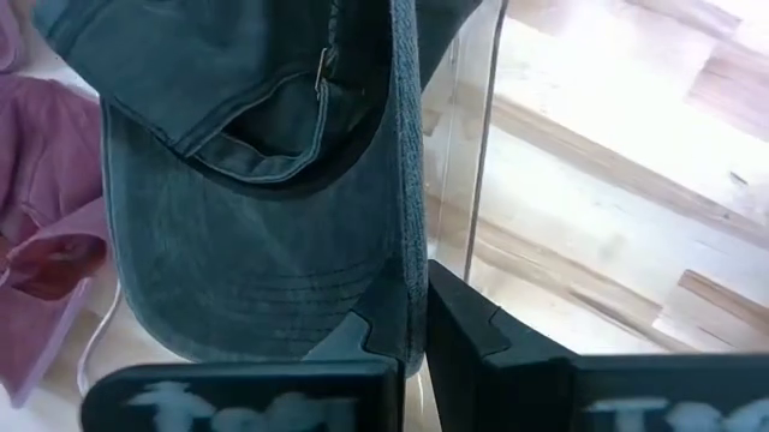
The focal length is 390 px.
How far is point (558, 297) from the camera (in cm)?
25.8
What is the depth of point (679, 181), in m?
0.243
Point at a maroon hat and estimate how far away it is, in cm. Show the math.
Pixel: (52, 202)
Opposite edges: (53, 82), (53, 358)
Size in the image = 358 - 82 = 276 px
Physical size ≈ 19.3 cm
Distance = focal length × physical size / size in the image = 390 × 19.3 / 276 = 27.3 cm
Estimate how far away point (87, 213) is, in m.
0.259
